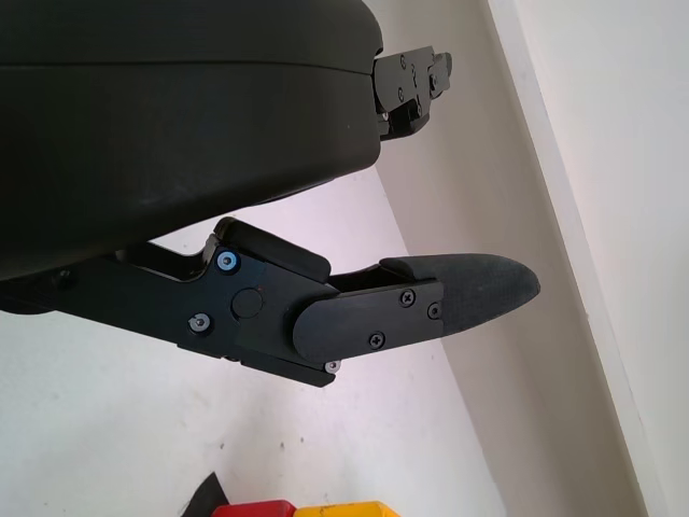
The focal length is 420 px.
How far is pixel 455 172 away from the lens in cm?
43.0

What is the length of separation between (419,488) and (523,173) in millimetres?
297

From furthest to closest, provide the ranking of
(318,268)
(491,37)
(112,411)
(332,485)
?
(491,37), (332,485), (112,411), (318,268)

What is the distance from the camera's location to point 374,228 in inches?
16.96

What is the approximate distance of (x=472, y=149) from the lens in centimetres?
41.3

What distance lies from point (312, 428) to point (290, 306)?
8.51 inches

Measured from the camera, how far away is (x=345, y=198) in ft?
1.304

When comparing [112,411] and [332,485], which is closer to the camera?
[112,411]

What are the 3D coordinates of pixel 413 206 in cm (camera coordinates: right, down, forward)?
(7.8, -5.3, 46.8)

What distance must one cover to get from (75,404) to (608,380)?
0.424 metres

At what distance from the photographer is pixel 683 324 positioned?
1.407 ft

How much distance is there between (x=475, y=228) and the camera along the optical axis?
439 mm

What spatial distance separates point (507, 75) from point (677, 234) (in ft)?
0.755

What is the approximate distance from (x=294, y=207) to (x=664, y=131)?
0.345 meters

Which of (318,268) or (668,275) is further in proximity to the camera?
(668,275)

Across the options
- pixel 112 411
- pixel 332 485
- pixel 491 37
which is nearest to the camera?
pixel 112 411

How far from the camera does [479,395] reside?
19.66 inches

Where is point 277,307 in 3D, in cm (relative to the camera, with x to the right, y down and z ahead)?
(-1.3, 1.0, 8.1)

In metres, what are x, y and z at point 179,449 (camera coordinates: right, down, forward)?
(-0.075, 0.089, 0.192)

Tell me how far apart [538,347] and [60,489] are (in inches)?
16.74

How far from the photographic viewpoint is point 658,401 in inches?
17.97

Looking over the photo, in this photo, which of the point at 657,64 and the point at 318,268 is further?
the point at 657,64

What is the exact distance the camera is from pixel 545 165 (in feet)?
1.159
